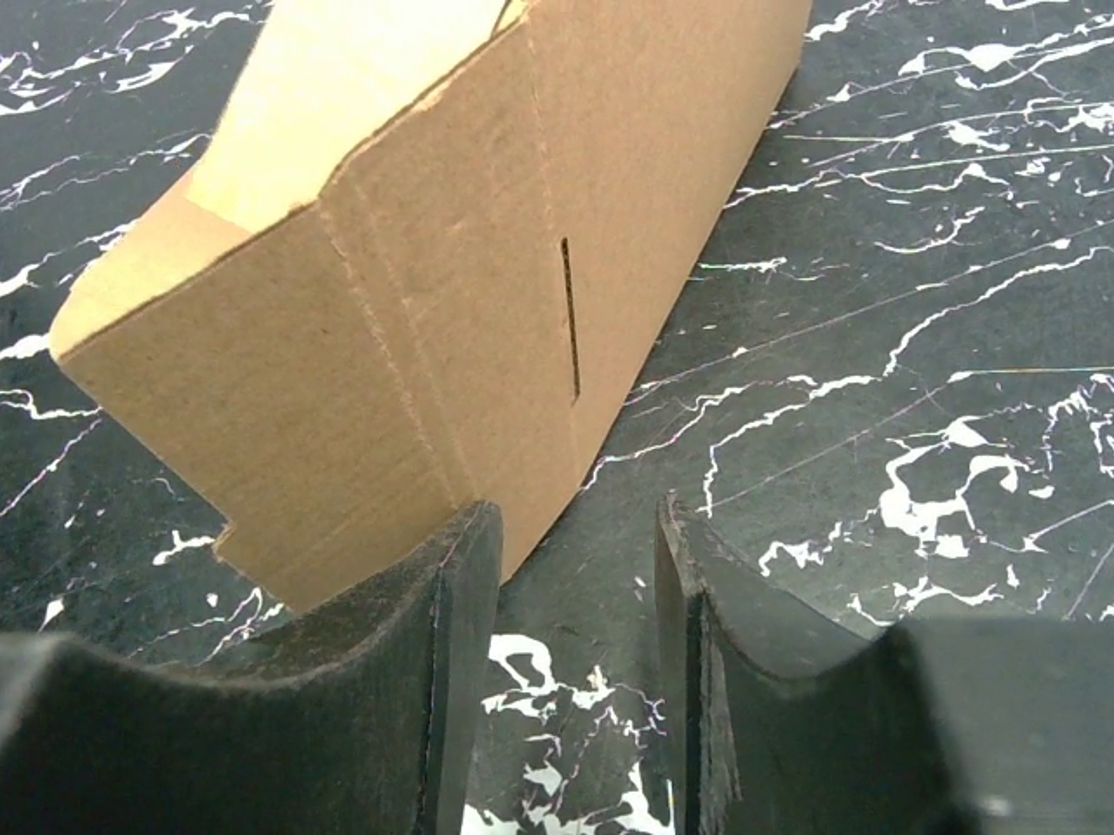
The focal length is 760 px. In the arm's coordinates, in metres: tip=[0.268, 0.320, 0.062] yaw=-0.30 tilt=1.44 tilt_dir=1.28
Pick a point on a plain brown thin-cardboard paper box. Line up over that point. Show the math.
Plain brown thin-cardboard paper box: at (362, 326)
Where the gripper would land: (592, 598)
Gap right in the picture ≈ -0.023 m
Gap up in the picture ≈ 0.001 m
Picture right, in the arm's axes = (cos(yaw), sin(yaw)) = (cos(-0.30), sin(-0.30)) = (0.955, -0.296)
Picture up, in the arm's axes = (-sin(yaw), cos(yaw)) = (0.296, 0.955)
Move = gap right · picture right + gap up · picture up = -0.023 · (0.955, -0.296) + 0.001 · (0.296, 0.955) = (-0.022, 0.008) m
Target = tip + move = (0.268, 0.320) + (-0.022, 0.008) = (0.246, 0.328) m
Distance to move = √((-0.022)² + 0.008²) = 0.023 m
Lined up to begin with (within 0.02 m)? 0.023 ≥ 0.02, so no
